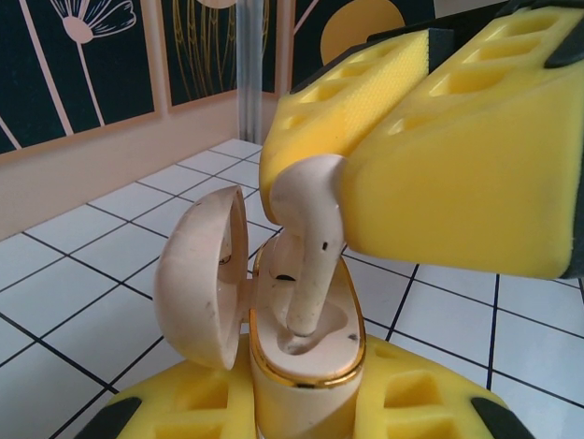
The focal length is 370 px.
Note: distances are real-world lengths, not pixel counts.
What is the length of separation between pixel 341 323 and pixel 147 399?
3.8cm

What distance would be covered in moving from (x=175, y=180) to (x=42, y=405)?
0.440 m

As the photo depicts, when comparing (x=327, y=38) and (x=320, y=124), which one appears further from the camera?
(x=327, y=38)

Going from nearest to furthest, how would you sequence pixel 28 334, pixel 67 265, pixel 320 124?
pixel 320 124 → pixel 28 334 → pixel 67 265

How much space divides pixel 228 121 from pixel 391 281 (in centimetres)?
56.9

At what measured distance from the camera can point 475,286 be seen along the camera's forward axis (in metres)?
0.468

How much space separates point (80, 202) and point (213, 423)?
2.026ft

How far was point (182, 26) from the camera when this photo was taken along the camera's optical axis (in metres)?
0.662

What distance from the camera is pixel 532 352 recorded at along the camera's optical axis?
0.382 meters

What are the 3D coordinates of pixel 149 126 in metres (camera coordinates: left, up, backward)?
(0.255, 0.165, -0.659)

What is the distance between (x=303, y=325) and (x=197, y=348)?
0.062ft

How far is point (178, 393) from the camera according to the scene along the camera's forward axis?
0.066m

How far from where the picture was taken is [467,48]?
0.074 metres

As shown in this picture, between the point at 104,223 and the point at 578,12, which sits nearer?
the point at 578,12

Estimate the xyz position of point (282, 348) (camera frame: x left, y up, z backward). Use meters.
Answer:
(0.002, -0.023, -0.067)

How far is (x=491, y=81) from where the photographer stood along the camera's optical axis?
0.203ft

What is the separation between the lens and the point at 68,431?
0.945ft

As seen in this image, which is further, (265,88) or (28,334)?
(265,88)

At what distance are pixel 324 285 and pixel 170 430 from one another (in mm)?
33

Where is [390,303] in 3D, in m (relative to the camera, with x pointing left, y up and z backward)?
(-0.116, -0.099, -0.433)

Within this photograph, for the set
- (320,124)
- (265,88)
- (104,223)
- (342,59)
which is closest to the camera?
(320,124)

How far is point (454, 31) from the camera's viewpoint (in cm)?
10.8

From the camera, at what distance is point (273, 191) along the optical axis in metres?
0.066
